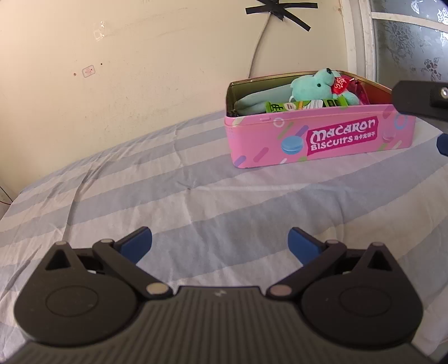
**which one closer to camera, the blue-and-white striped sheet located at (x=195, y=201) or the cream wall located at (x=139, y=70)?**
blue-and-white striped sheet

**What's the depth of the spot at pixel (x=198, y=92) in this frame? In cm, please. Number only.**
48.0

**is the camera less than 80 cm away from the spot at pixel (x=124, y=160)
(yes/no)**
yes

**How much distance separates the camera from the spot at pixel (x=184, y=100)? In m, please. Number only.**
0.484

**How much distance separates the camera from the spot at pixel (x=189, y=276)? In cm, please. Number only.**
16.6

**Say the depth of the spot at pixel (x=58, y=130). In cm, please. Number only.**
42.8

